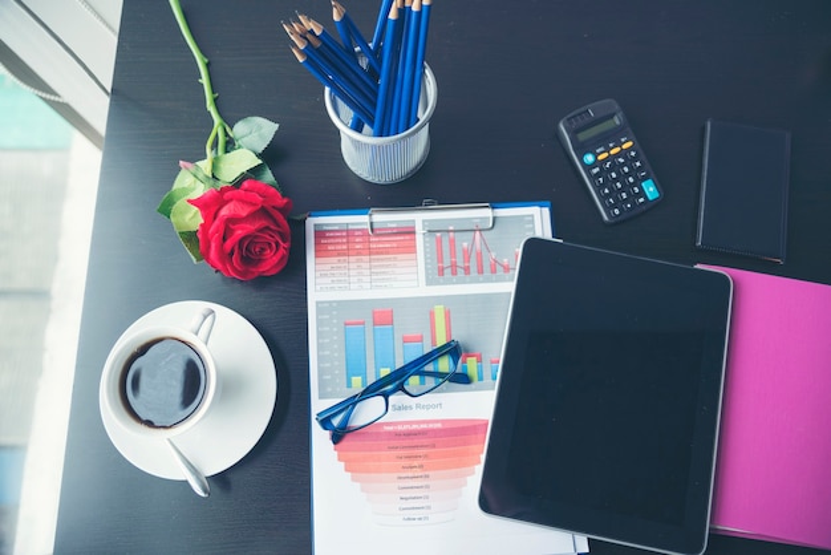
### I'd like to know the distance between the black notebook at pixel 744,190 and the metal clipboard clip at pixel 432,206. Answer in inches. Number only.
11.2

### what depth is the eyeglasses at
Answer in inches. Number only.
31.6

### Give the depth of point 145,410 relative to the camera. Answer in inches. Number only.
29.3

### i need the depth for the black calculator
Answer in inches. Number only.
33.5

### What's the distance between the white saucer at pixel 230,405 and the eyeglasses at pixel 388,387 (inches)? Number only.
5.4

### Next, the distance between point 740,96 and the black calculator at pixel 609,161. Answer in inches. Number only.
6.1

### distance from camera to the metal clipboard clip (inches)? Number only.
33.1

